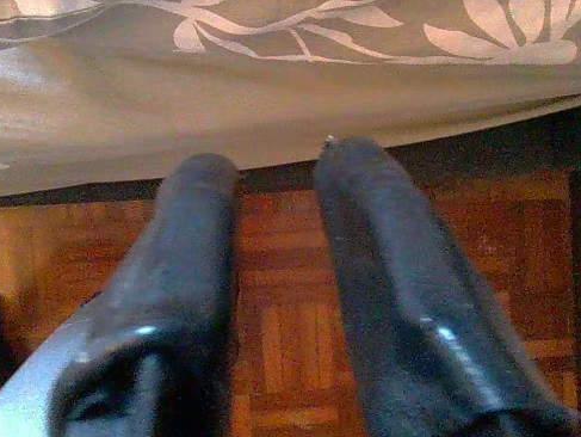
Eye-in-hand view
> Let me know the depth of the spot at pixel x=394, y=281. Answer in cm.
Depth: 6.2 centimetres.
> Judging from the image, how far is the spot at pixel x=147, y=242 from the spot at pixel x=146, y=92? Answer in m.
They're about 0.202 metres apart.
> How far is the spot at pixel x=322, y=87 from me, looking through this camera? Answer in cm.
25.6 centimetres or so.
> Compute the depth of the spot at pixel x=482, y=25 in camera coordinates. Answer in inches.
I'd say 7.9 inches.
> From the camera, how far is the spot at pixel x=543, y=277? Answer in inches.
Its depth is about 31.4 inches.
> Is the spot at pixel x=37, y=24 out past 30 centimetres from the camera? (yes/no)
no
